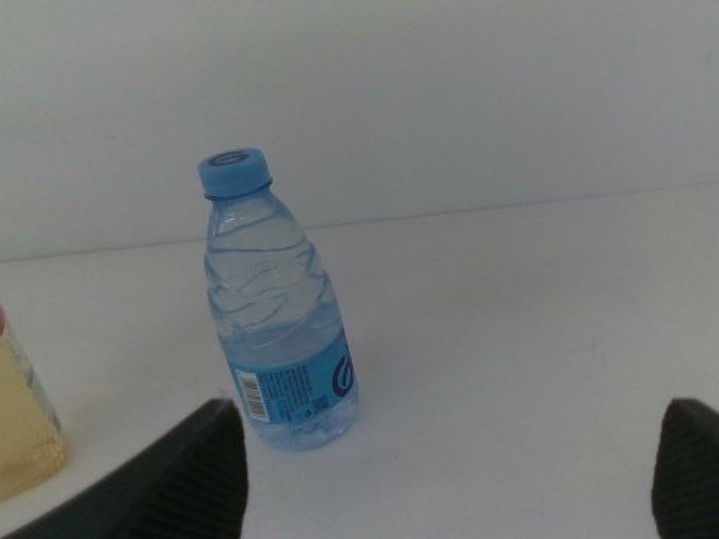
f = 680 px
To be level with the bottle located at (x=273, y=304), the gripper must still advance 8.3 inches.
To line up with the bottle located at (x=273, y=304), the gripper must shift left.
